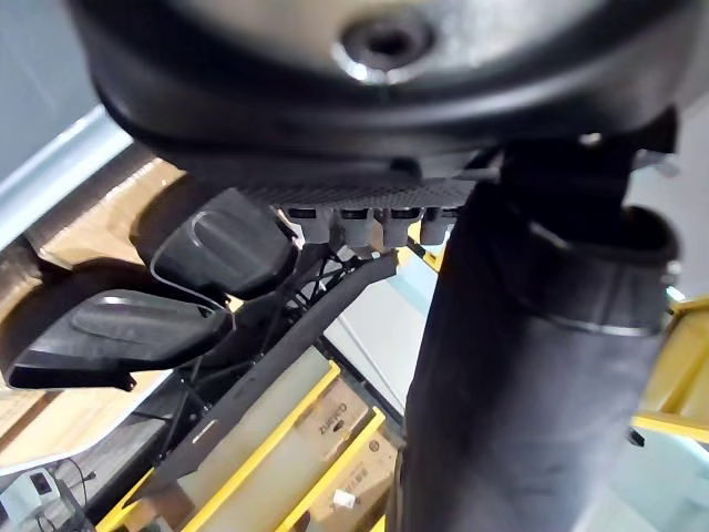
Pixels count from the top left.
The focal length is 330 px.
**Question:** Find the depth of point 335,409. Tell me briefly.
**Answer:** Around 2.000 m.

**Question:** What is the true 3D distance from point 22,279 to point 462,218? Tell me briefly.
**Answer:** Roughly 0.388 m.

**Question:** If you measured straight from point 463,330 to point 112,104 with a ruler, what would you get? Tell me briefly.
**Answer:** About 0.070 m apart.

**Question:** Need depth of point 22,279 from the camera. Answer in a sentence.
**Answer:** I'd say 0.283 m.

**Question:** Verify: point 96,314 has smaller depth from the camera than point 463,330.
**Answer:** nope

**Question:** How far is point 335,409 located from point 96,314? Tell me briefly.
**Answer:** Straight line: 1.798 m.

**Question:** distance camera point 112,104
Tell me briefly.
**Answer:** Estimated at 0.052 m.

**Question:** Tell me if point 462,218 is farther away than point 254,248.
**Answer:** nope

